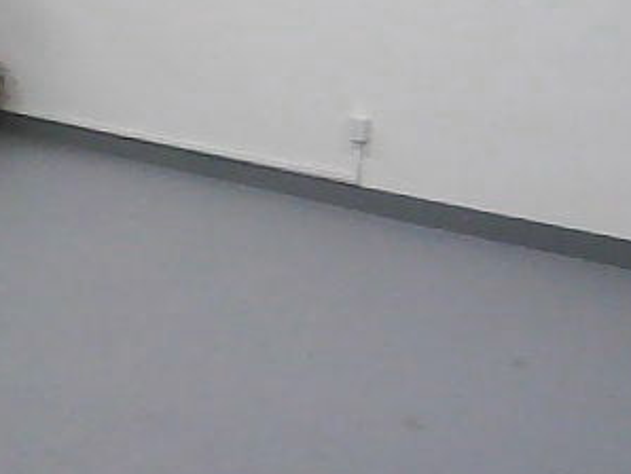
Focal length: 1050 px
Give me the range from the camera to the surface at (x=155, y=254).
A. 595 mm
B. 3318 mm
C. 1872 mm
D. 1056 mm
B.
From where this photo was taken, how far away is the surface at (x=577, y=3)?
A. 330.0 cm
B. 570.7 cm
A.
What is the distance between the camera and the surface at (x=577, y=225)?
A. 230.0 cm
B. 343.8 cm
B.
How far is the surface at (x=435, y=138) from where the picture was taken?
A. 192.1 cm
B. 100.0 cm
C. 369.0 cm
C.
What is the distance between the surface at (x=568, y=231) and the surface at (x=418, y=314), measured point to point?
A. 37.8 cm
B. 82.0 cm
B.
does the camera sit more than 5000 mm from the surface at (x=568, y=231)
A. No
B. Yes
A.
